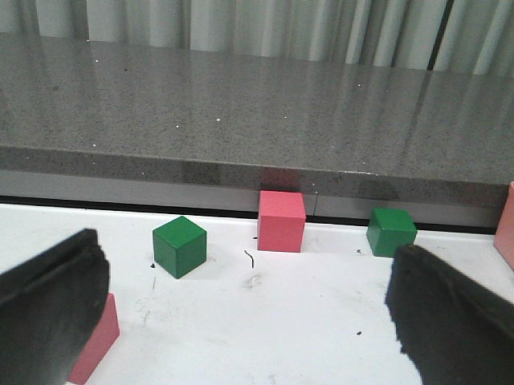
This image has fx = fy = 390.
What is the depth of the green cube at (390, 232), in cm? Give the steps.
Actual span ≈ 6.5 cm
Endpoints: (367, 230), (415, 236)
Apparent span = √((415 − 367)² + (236 − 230)²) = 48 px
Distance from the camera = focal length × actual span ÷ apparent span = 390 × 6.5 ÷ 48 = 52.8 cm
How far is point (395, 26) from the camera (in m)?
1.070
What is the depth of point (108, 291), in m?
0.101
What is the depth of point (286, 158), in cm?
57.0
